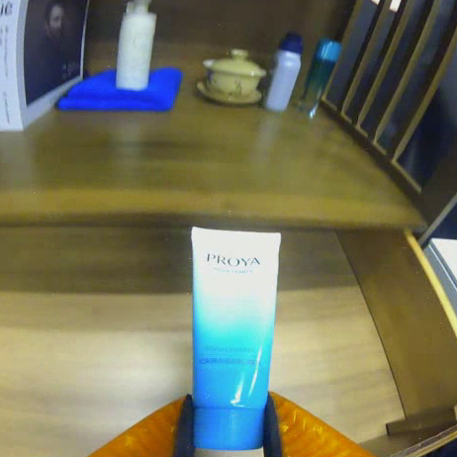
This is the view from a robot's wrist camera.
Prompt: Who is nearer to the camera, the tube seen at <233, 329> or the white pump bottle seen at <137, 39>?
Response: The tube.

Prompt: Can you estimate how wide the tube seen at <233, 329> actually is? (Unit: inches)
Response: 1.3 in.

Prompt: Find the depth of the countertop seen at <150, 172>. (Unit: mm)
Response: 251 mm.

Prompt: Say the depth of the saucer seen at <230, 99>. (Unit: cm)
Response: 36.1 cm.

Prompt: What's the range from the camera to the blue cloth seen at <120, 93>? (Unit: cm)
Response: 31.4 cm.

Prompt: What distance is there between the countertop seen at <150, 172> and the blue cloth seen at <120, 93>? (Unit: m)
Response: 0.168 m.

